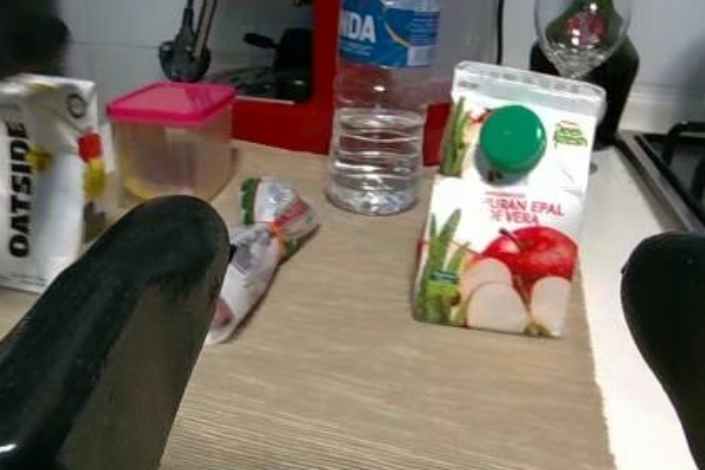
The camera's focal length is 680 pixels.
the juice carton real width = 6 cm
the juice carton observed depth = 29 cm
length (the juice carton) = 12 cm
